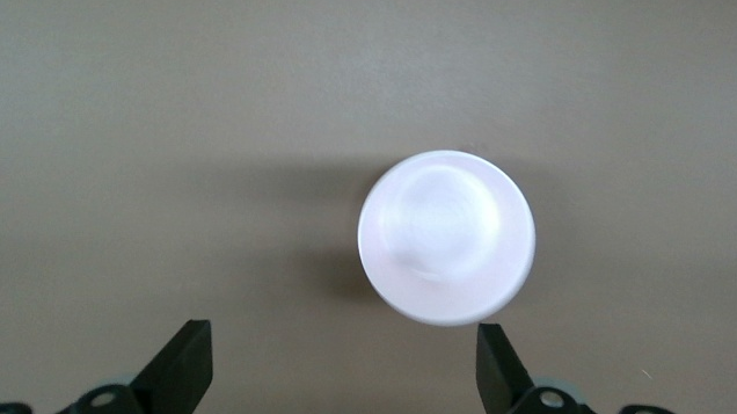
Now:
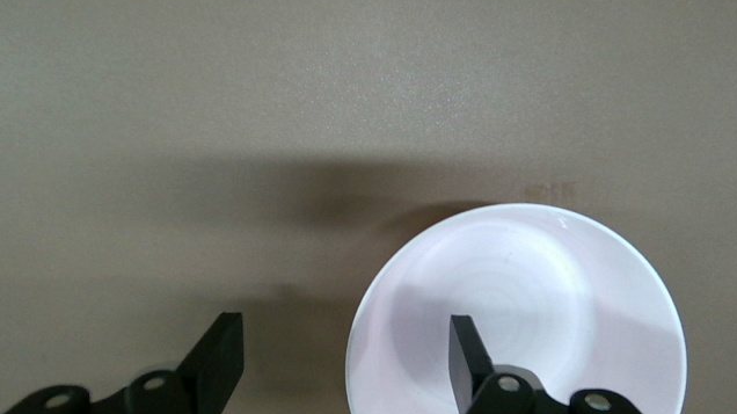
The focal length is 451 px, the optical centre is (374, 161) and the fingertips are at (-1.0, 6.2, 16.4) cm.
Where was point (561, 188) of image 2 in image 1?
[480, 146]
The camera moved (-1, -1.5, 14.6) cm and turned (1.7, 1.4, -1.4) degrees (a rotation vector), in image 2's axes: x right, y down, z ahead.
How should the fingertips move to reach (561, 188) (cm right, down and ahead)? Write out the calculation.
In image 1: (480, 146)
Lens distortion: small
Without the rotation = (480, 146) rotated by (-1.7, -1.4, 1.4) degrees = (469, 162)
Shift in x = 469 - 561 = -92 px
Pixels from centre = 469 - 374 = 95 px
Depth = (focal length * move right - pixels from centre * move ahead) / shift = (451 * (-1) - 95 * 14.6) / (-92) = (-451 - 1387) / (-92) = -1838 / (-92) = 20.0 cm
Right of the camera = (x - centre x) * depth / focal length = (561 - 374) * 20.0 / 451 = 8.3 cm
Down from the camera = (y - centre y) * depth / focal length = (188 - 161) * 20.0 / 451 = 1.2 cm
From the fingertips = (right, down, depth) - fingertips = (8.3, 1.2, 20.0) - (-1.0, 6.2, 16.4) = (9.3, -5.0, 3.6) cm
Would closing now pinch that exact spot? no
